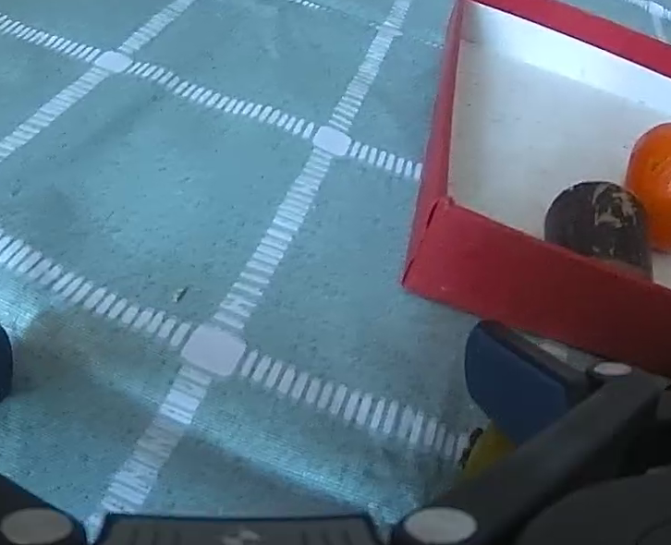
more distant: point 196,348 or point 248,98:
point 248,98
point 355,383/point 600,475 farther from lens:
point 355,383
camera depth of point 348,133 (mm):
249
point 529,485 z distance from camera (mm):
75
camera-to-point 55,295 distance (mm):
165
